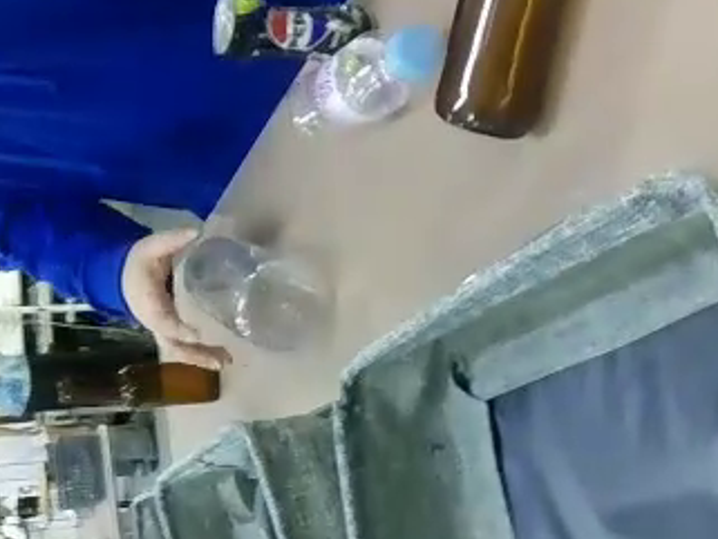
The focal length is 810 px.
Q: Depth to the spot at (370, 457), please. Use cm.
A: Approximately 45.5 centimeters.
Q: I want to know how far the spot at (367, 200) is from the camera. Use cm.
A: Approximately 61.2 centimeters.
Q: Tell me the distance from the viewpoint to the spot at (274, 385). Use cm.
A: Approximately 80.1 centimeters.
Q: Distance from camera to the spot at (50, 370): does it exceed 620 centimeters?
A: No.
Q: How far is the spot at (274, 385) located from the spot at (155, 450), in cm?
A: Approximately 498.1 centimeters.
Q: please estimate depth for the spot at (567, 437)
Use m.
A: Approximately 0.399 meters.
